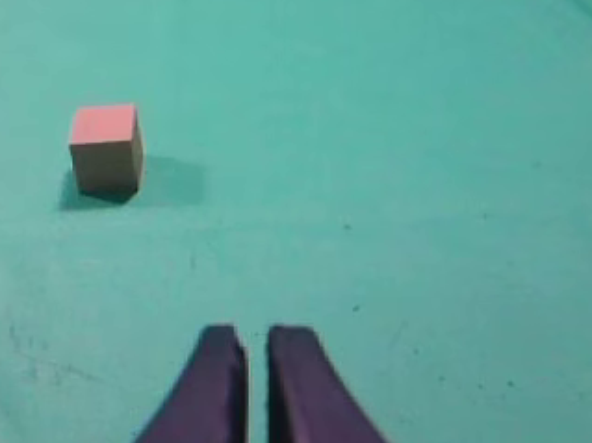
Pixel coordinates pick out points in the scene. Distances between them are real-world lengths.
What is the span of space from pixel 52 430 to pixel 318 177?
0.172 metres

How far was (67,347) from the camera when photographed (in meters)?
0.357

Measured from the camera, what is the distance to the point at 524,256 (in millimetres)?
385

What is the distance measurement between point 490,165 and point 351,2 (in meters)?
0.184

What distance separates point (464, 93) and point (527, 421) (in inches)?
8.22

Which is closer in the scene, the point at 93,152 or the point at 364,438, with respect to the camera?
the point at 364,438

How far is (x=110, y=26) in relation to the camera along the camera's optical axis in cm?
56.0

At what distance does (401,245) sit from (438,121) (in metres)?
0.097

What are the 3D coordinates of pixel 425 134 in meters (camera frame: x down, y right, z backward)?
(-0.044, 0.065, -0.456)

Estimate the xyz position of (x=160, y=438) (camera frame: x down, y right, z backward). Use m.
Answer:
(0.020, -0.013, -0.088)

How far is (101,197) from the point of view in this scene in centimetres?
42.9

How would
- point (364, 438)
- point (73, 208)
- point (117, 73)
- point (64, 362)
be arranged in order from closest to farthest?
point (364, 438), point (64, 362), point (73, 208), point (117, 73)

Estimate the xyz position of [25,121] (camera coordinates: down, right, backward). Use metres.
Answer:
(-0.054, -0.146, -0.482)

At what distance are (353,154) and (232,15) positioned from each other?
0.548 feet

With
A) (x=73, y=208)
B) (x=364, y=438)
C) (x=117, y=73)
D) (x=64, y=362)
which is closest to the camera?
(x=364, y=438)

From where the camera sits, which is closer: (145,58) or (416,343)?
(416,343)

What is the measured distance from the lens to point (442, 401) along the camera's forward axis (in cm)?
33.1

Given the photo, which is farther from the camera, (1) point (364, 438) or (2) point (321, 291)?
(2) point (321, 291)

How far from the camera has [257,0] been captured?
1.892ft

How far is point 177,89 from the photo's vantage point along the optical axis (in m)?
0.499

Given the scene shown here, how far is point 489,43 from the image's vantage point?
0.521m

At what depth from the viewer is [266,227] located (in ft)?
1.335

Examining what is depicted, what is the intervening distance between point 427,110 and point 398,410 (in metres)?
0.192
